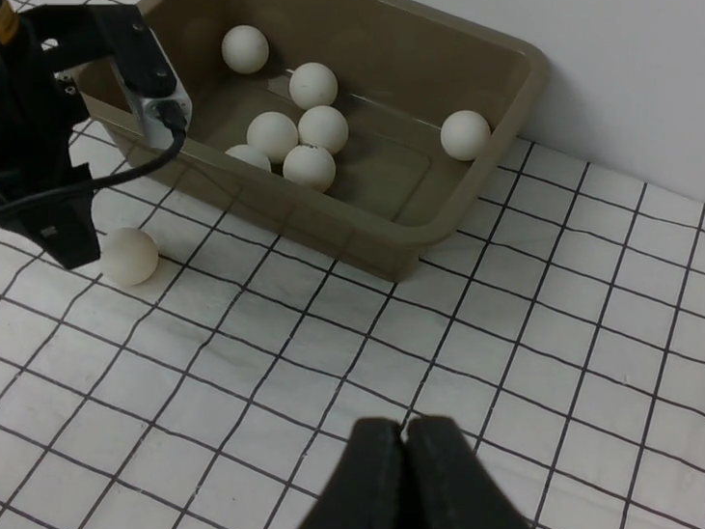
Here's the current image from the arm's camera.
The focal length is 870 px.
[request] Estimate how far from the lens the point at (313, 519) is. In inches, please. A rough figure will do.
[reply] It's about 4 inches away.
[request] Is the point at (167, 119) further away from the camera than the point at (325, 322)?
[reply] No
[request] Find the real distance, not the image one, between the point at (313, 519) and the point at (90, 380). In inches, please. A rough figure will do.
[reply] The distance is about 20 inches.
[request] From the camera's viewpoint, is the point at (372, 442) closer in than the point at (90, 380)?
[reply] Yes
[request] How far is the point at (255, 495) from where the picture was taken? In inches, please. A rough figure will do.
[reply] Estimated at 21 inches.
